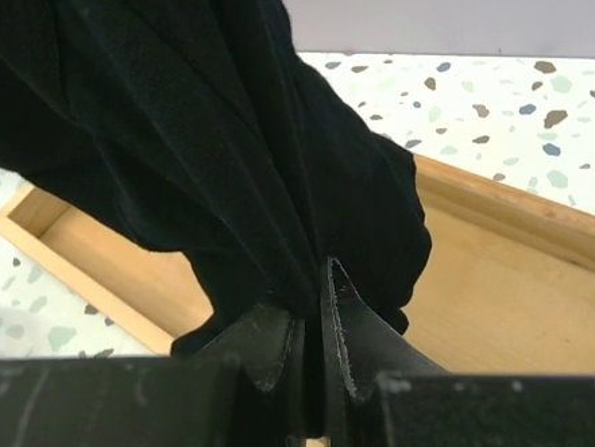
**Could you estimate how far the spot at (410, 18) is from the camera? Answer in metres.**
about 0.521 m

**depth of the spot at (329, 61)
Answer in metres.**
about 0.585 m

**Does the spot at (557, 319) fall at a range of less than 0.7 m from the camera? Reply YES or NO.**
YES

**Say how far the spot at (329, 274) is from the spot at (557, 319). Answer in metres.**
about 0.305 m

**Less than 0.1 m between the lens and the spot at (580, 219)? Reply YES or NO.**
NO

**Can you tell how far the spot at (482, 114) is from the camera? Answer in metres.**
about 0.489 m

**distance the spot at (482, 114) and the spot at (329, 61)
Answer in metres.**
about 0.185 m

